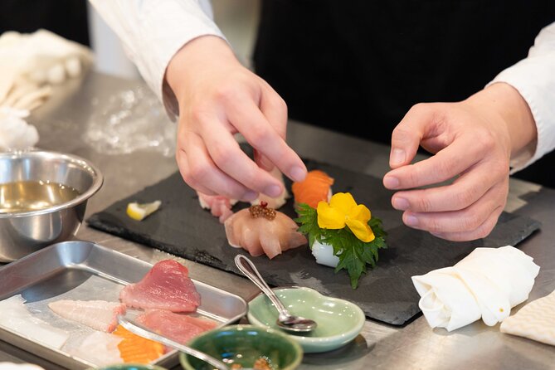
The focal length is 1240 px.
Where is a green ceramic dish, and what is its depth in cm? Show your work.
Location: (314, 309)
Edges: (249, 304), (362, 328)
Apparent span = sqrt((362 - 249)**2 + (328 - 304)**2) = 116 px
Actual span ~ 8.9 cm
Distance = focal length * actual span / apparent span = 1240 * 8.9 / 116 = 95.1 cm
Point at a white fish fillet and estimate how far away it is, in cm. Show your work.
Location: (90, 313)
Edges: (48, 306), (124, 313)
Apparent span = sqrt((124 - 48)**2 + (313 - 306)**2) = 76 px
Actual span ~ 6.0 cm
Distance = focal length * actual span / apparent span = 1240 * 6.0 / 76 = 97.9 cm
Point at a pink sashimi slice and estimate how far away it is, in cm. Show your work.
Location: (263, 233)
Edges: (226, 229), (306, 240)
Apparent span = sqrt((306 - 226)**2 + (240 - 229)**2) = 81 px
Actual span ~ 7.1 cm
Distance = focal length * actual span / apparent span = 1240 * 7.1 / 81 = 108.7 cm
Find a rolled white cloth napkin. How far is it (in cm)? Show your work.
Location: (477, 287)
Edges: (421, 307), (538, 267)
Apparent span = sqrt((538 - 421)**2 + (307 - 267)**2) = 124 px
Actual span ~ 9.8 cm
Distance = focal length * actual span / apparent span = 1240 * 9.8 / 124 = 98.0 cm
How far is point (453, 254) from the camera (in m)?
1.082
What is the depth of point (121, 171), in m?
1.274
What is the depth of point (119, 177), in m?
1.259
